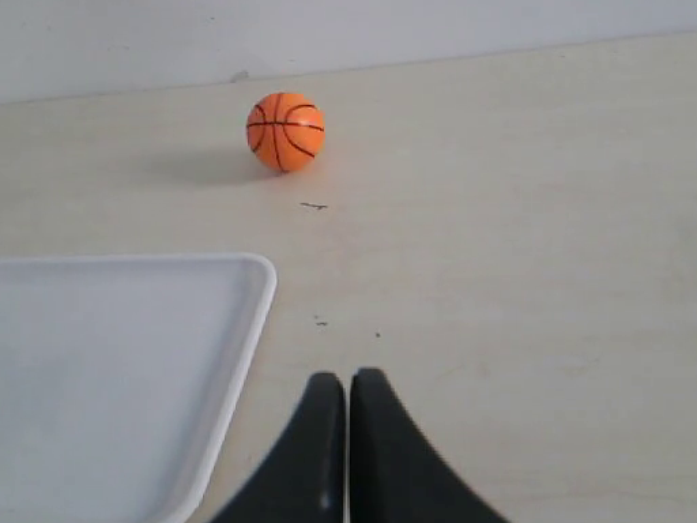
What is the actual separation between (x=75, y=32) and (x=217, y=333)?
1.473 feet

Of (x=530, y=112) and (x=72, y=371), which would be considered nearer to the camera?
(x=72, y=371)

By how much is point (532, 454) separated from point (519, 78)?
39.9 centimetres

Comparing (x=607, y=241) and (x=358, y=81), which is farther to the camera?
(x=358, y=81)

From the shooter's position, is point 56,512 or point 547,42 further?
point 547,42

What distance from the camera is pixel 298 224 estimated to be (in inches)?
18.56

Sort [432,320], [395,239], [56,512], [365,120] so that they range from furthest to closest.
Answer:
1. [365,120]
2. [395,239]
3. [432,320]
4. [56,512]

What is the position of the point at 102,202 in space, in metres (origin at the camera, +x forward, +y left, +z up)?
(0.538, 0.197, 0.048)

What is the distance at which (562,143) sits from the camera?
0.50 m

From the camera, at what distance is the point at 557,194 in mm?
453

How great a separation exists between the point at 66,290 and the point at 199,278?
92 millimetres

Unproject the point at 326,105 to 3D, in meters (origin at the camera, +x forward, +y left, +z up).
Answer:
(0.616, 0.021, 0.144)

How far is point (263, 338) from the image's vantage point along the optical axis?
0.39 metres

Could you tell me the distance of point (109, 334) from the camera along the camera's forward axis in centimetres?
40.9

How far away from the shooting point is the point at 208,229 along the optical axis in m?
0.48

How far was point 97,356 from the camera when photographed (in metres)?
0.40

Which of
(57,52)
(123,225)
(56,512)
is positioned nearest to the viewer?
(56,512)

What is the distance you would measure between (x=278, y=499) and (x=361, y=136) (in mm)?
498

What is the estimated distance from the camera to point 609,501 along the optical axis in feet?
0.92

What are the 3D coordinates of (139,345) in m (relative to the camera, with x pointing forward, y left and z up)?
(0.397, 0.123, -0.049)

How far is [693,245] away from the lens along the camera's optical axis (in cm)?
39.2

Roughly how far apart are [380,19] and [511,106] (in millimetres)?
170

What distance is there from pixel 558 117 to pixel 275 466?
50.2cm
